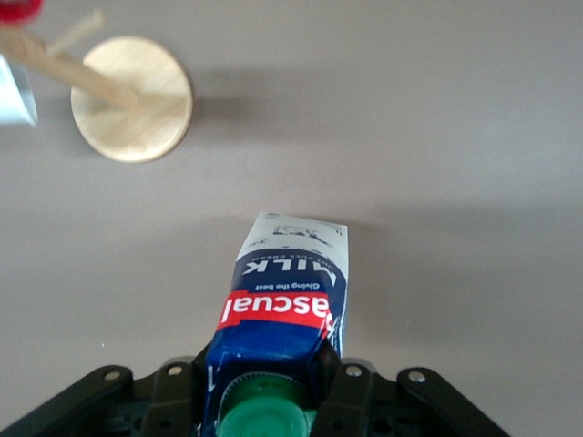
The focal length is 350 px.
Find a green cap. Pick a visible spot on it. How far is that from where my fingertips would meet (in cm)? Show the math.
Where the fingertips would meet: at (272, 355), depth ≈ 16.4 cm
Green cap: at (261, 407), depth ≈ 11.5 cm
Forward = object depth - fingertip depth = 11.5 - 16.4 = -4.9 cm
Right of the fingertips ≈ 0.0 cm
Down from the fingertips ≈ -0.1 cm
Total distance = √(forward² + right² + down²) = √((-4.9)² + 0.0² + (-0.1)²) = 4.9 cm
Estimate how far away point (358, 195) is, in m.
0.374
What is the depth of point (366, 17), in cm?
35.5
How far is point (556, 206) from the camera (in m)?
0.368
